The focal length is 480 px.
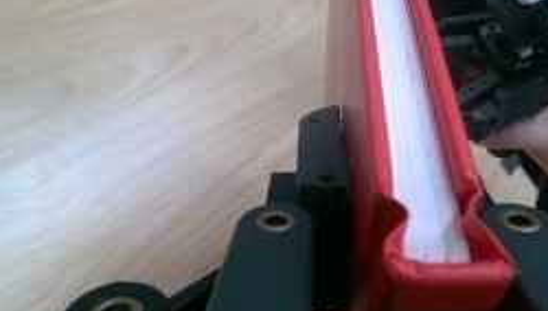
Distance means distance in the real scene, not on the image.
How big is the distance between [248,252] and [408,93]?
0.118ft

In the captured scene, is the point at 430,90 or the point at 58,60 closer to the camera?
the point at 430,90

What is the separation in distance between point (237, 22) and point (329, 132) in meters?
0.320

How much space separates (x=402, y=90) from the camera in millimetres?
77

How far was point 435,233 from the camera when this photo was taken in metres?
0.060

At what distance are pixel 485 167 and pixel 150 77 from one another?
0.388m

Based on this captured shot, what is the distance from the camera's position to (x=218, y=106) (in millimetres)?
351

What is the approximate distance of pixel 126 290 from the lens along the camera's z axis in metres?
0.066

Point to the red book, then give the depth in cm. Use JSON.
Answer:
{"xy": [404, 150], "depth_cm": 6.9}

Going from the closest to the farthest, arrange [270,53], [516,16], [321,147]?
[321,147] < [516,16] < [270,53]

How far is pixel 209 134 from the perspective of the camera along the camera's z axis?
1.101ft

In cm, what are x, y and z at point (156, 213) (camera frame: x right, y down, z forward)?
(-6.8, 3.4, 29.0)

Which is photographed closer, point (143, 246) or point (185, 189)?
point (143, 246)

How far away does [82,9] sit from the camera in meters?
0.323

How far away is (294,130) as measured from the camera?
1.259 feet

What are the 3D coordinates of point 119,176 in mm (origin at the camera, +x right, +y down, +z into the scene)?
(-89, 12, 287)

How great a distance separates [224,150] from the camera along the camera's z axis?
0.337 meters

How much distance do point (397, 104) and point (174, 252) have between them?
0.233 metres
